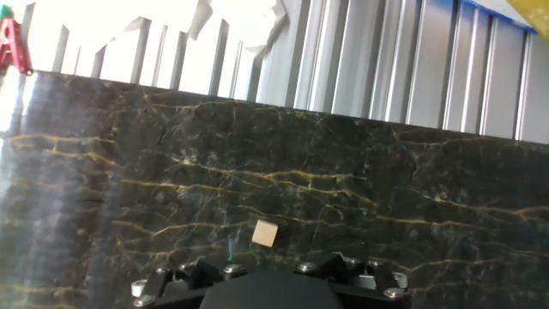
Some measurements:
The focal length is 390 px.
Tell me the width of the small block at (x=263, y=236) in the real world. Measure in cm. 2.0
